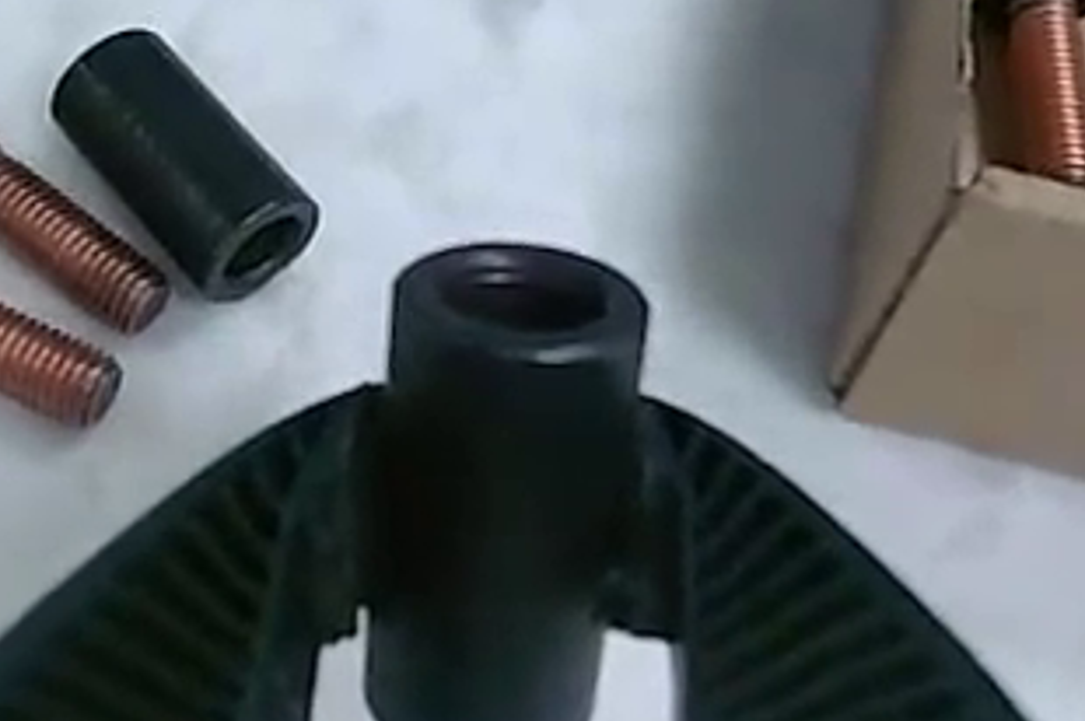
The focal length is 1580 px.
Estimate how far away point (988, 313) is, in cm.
15.2
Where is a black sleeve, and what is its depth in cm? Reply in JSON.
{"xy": [502, 516], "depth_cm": 11.5}
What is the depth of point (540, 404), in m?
0.11
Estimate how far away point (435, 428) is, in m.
0.11
